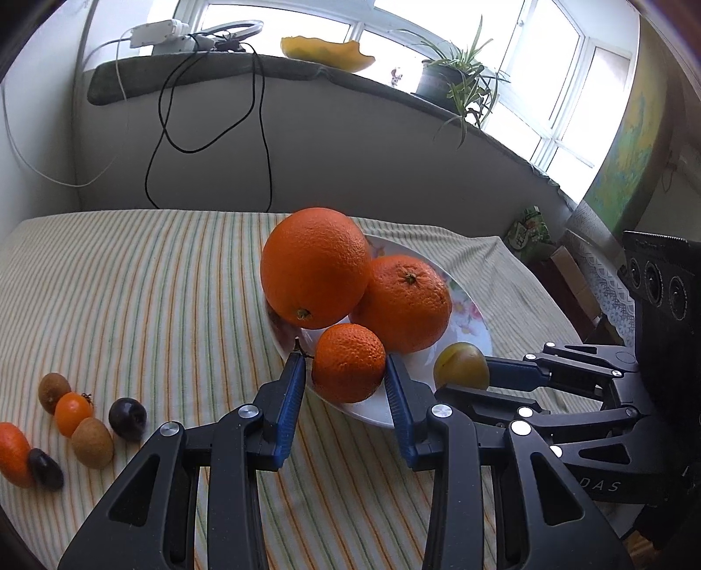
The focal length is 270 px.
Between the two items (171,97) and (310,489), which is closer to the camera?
(310,489)

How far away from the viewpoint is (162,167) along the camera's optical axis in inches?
13.90

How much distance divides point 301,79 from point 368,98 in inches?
4.91

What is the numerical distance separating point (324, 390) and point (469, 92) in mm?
523

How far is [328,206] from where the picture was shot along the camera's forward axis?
0.537 metres

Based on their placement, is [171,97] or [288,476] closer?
[288,476]

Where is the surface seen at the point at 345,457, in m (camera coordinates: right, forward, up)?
(0.001, 0.128, -0.091)

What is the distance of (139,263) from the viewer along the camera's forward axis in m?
0.179

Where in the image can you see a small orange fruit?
(73,413)

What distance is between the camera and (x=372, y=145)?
1.508ft

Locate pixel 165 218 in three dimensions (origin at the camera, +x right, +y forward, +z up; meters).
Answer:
(-0.187, 0.229, 0.077)

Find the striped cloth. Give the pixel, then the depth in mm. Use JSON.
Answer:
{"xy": [154, 285], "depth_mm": 171}

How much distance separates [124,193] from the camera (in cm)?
34.9

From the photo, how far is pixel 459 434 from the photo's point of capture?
0.064m

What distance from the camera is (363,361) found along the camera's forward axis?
0.106 m

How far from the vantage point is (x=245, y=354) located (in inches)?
6.32

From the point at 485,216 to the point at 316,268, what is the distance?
725 millimetres

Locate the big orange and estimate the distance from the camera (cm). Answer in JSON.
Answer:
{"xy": [314, 266], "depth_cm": 12.7}

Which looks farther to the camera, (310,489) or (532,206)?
(532,206)

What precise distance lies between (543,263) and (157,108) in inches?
40.36

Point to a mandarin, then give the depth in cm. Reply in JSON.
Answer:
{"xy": [348, 363], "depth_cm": 10.4}
